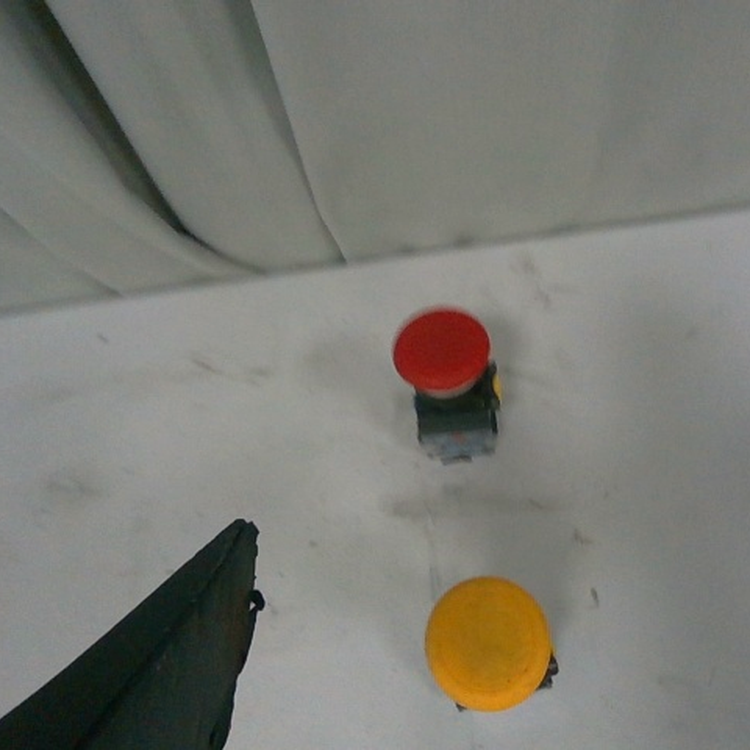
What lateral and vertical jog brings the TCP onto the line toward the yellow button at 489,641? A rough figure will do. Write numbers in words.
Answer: zero inches right, four inches down
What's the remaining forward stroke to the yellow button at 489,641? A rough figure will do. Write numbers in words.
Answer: two inches
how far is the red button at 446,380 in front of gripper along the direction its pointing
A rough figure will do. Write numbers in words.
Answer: five inches
